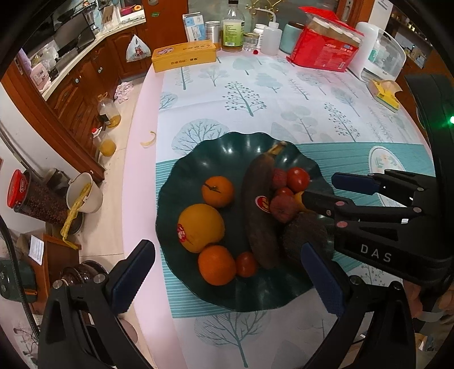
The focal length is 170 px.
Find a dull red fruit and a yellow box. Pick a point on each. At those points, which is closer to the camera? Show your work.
Dull red fruit: pixel (283, 206), depth ≈ 18.8 cm
Yellow box: pixel (193, 53), depth ≈ 35.9 cm
Depths: 18.8 < 35.9
Closer to the camera: dull red fruit
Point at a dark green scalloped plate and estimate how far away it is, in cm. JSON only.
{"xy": [227, 155], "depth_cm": 25.0}
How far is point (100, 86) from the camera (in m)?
1.054
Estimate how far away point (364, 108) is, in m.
0.360
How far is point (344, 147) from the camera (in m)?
0.288
